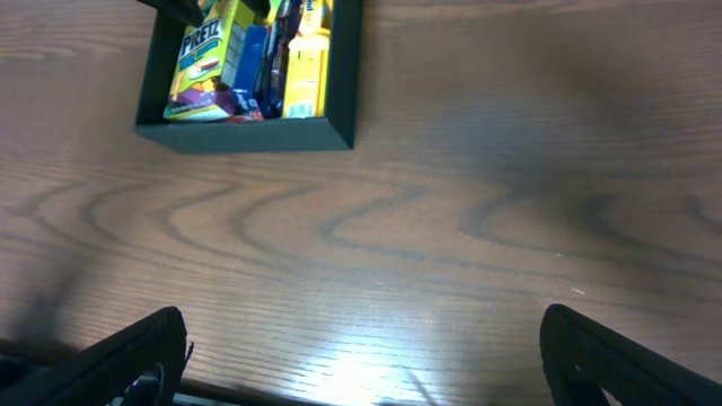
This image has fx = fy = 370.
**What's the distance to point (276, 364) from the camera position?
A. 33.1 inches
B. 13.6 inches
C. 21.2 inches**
B

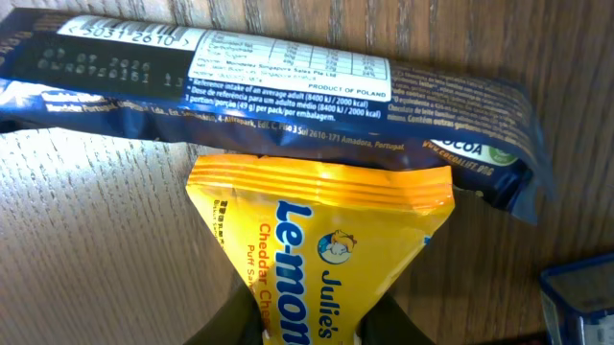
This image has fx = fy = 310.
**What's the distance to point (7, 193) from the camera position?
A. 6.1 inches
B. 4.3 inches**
B

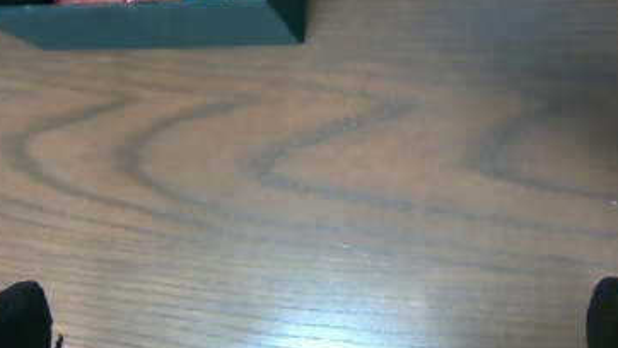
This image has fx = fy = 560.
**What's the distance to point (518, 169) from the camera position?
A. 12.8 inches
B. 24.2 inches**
A

